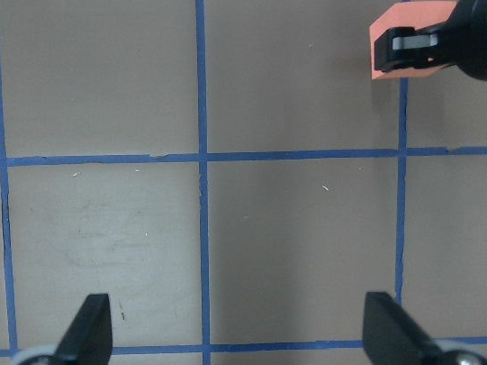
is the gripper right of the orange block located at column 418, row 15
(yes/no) No
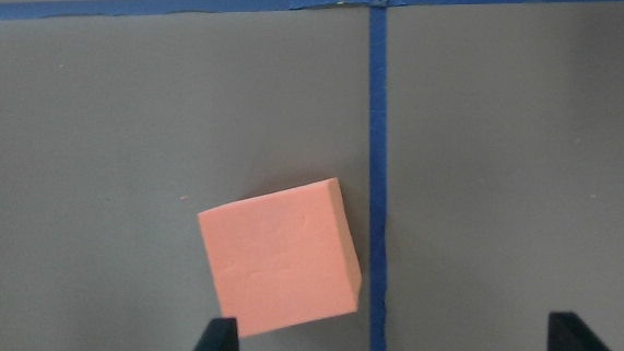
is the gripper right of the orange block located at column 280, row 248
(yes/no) Yes
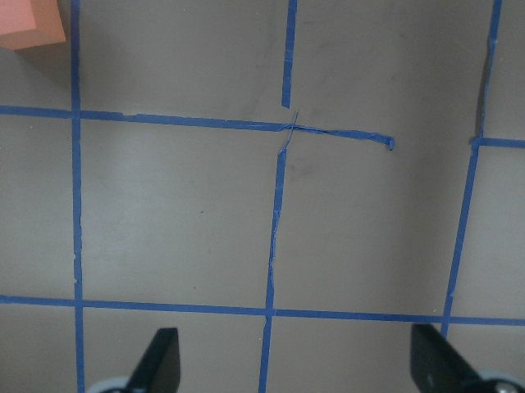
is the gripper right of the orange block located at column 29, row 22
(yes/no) Yes
